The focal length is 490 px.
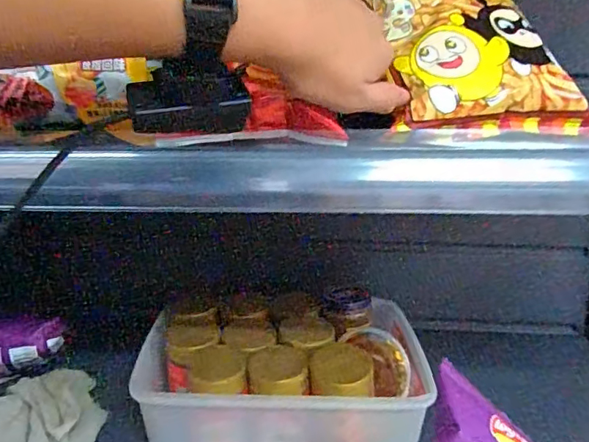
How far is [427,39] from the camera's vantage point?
0.363 metres

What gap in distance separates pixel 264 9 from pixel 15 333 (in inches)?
21.04

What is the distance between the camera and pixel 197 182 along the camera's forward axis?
360mm

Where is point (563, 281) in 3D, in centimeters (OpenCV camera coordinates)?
(38.9, 8.0, 77.6)

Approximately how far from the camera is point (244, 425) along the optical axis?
0.528m

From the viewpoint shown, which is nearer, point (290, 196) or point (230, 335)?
point (290, 196)

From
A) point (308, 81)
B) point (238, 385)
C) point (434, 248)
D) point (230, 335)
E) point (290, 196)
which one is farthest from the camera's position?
point (434, 248)

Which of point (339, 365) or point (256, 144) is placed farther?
point (339, 365)

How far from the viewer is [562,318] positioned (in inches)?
30.97

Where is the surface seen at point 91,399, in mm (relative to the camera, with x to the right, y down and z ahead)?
(-259, 218, 636)

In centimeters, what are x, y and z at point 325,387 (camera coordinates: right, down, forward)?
(2.7, 15.8, 51.8)

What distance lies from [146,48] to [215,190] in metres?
0.129

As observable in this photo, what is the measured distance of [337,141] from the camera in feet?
1.157

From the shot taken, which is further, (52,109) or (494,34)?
(494,34)

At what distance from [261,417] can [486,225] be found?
0.436 m

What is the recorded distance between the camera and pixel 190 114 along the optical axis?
10.95 inches

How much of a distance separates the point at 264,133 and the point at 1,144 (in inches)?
7.90

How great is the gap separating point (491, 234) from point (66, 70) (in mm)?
639

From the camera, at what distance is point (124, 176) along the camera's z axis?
0.355 m

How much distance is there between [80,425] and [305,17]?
523 millimetres

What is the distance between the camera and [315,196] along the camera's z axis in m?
0.348

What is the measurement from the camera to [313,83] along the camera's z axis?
0.937 ft

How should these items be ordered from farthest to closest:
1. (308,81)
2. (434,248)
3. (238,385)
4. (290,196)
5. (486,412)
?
1. (434,248)
2. (238,385)
3. (290,196)
4. (486,412)
5. (308,81)
